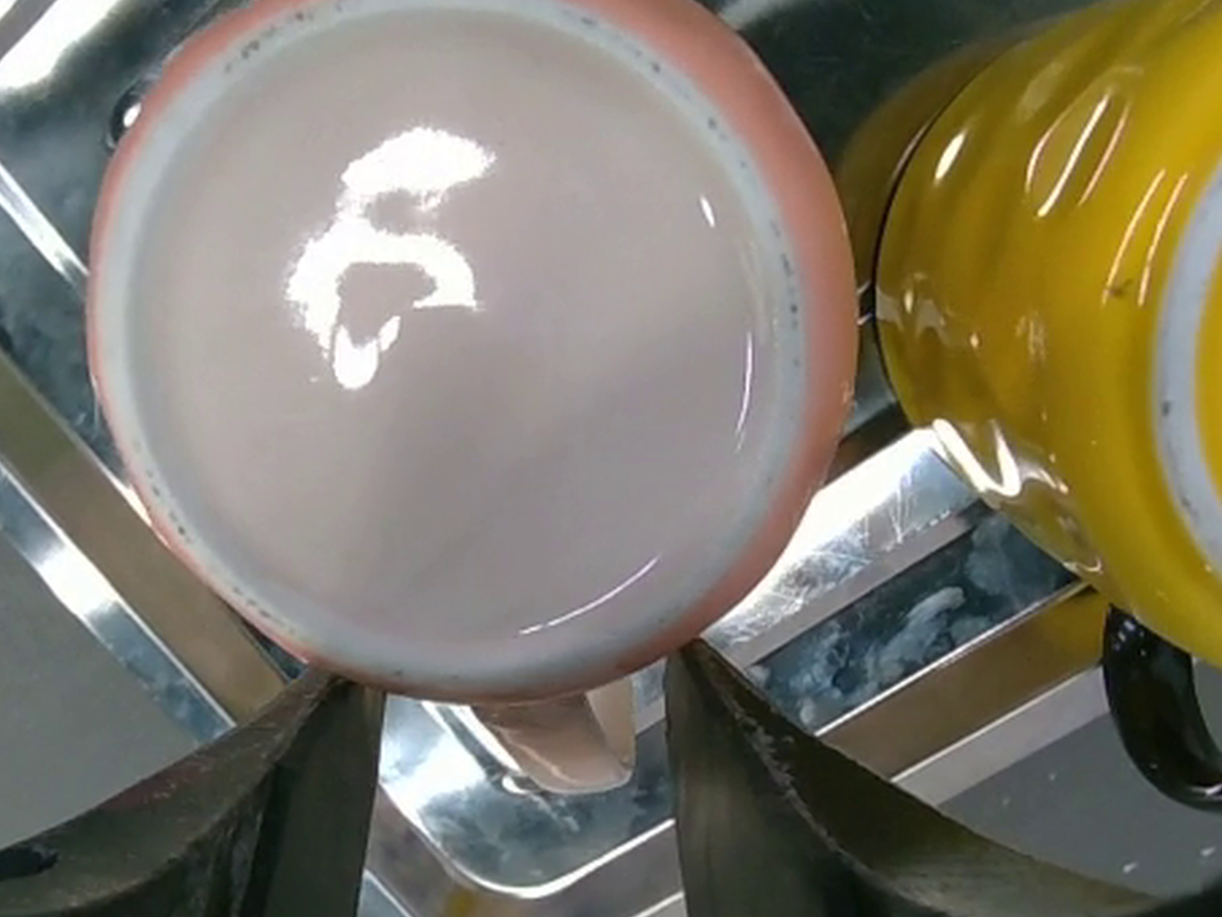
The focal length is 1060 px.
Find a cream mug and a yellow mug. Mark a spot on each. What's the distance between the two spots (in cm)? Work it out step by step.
Cream mug: pixel (477, 296), depth: about 9.9 cm
Yellow mug: pixel (1150, 255), depth: about 9.8 cm
Difference across the image: about 6.3 cm
Depth difference = 9.9 - 9.8 = 0.1 cm
Distance = sqrt(difference across the image^2 + depth difference^2) = sqrt(6.3^2 + 0.1^2) = 6.3 cm
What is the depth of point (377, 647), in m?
0.112
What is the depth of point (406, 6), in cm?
9.0
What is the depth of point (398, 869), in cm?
22.7
